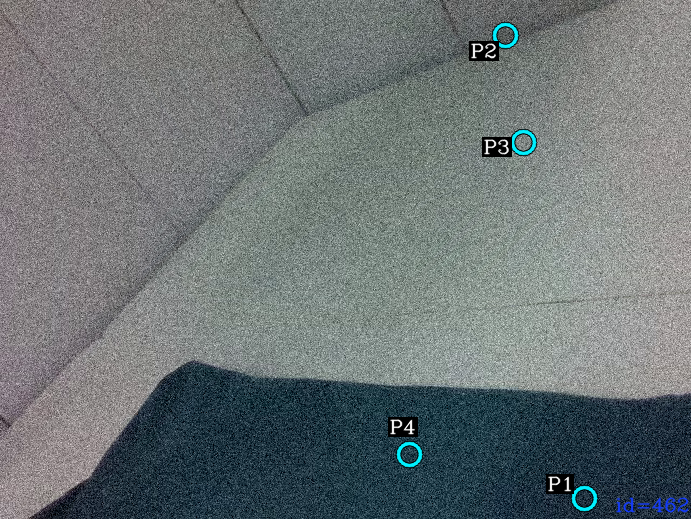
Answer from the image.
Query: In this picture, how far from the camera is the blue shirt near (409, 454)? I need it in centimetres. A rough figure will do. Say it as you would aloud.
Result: Forty-three centimetres
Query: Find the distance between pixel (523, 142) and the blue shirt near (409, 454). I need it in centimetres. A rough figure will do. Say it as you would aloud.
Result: Thirty-nine centimetres
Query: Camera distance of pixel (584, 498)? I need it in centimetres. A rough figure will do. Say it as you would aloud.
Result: Thirty-four centimetres
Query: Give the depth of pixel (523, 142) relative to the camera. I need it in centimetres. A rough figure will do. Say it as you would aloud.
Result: Sixty-nine centimetres
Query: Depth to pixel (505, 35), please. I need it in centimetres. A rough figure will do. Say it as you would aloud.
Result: Ninety-seven centimetres
